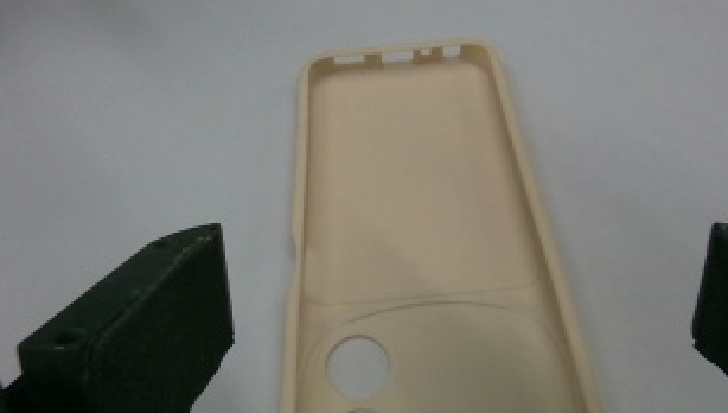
Operator: Of the two, the spot at 55,58 and the spot at 58,164, which is closest to the camera? Reply in plain English.
Robot: Of the spot at 58,164 and the spot at 55,58, the one nearer the lens is the spot at 58,164.
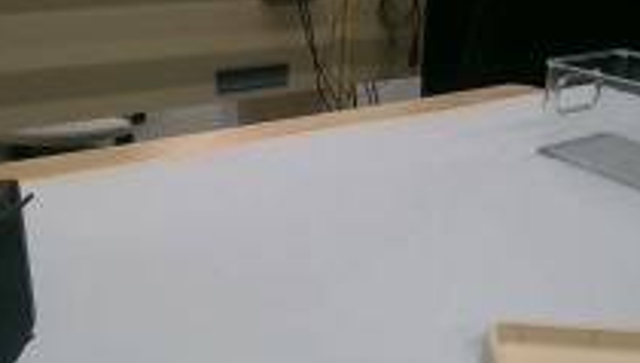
Operator: Of the two, the spot at 41,343 and the spot at 181,141, which is closest to the camera? Reply in plain English.
Robot: Of the spot at 181,141 and the spot at 41,343, the one nearer the lens is the spot at 41,343.
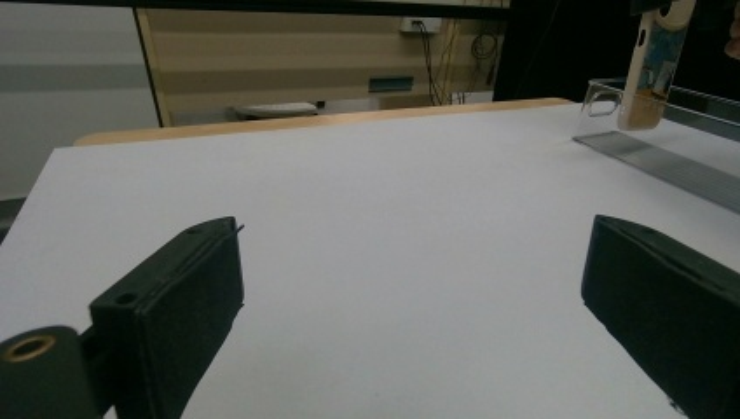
Operator: Of the two, the spot at 667,51 and the spot at 63,163, which is closest to the camera? Reply in plain English.
Robot: Of the spot at 63,163 and the spot at 667,51, the one nearer the lens is the spot at 63,163.
